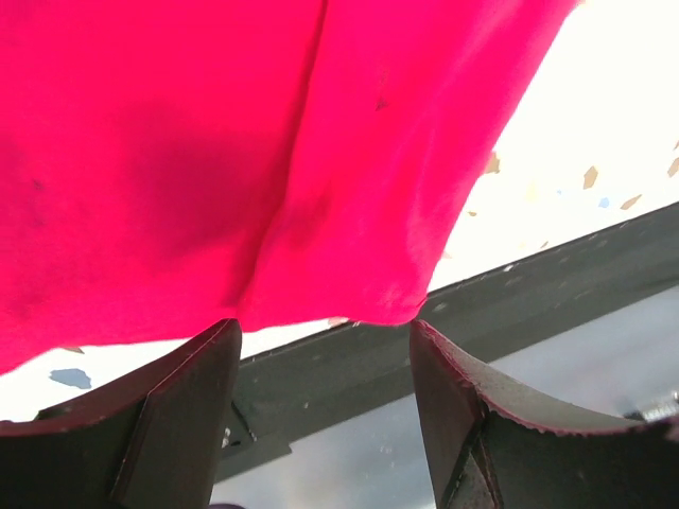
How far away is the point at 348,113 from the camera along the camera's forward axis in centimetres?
14.8

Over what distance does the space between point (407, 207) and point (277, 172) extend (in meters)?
0.06

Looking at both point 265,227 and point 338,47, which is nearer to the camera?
point 338,47

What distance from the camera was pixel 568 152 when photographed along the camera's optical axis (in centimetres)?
21.0

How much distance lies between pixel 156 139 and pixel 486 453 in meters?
0.13

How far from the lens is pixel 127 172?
13.5 centimetres

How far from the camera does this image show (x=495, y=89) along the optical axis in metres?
0.16

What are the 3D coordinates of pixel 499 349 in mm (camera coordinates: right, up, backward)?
(120, -72, -323)

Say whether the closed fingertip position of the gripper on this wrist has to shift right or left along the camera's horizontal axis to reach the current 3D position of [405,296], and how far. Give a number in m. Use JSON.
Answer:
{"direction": "right", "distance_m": 0.040}

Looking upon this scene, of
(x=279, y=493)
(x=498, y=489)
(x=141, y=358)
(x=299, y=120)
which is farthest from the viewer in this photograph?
(x=279, y=493)

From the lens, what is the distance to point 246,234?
0.556 feet

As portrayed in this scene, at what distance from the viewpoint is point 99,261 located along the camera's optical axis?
0.15m

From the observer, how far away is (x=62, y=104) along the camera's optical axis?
116 mm

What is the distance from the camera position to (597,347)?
40.0 centimetres

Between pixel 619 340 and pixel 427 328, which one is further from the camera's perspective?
pixel 619 340

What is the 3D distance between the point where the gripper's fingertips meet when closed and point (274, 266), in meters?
0.05

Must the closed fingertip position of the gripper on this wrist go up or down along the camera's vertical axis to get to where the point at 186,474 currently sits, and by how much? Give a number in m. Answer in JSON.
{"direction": "down", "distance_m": 0.026}

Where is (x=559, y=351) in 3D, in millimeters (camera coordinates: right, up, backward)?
(193, -85, -371)

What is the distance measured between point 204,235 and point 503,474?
0.13 meters

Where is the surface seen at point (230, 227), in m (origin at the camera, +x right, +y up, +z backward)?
(-0.046, 0.012, -0.164)

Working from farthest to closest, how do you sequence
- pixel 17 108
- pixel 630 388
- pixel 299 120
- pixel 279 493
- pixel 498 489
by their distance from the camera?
pixel 630 388 > pixel 279 493 > pixel 299 120 > pixel 17 108 > pixel 498 489

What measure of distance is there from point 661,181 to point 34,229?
0.33m

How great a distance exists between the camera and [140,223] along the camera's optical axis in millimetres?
149

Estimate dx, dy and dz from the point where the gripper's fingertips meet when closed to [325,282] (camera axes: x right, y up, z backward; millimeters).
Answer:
(-2, 12, -53)

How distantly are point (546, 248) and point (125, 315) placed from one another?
0.24 meters

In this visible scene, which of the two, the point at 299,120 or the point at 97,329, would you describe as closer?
the point at 299,120

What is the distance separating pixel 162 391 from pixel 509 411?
6.7 cm
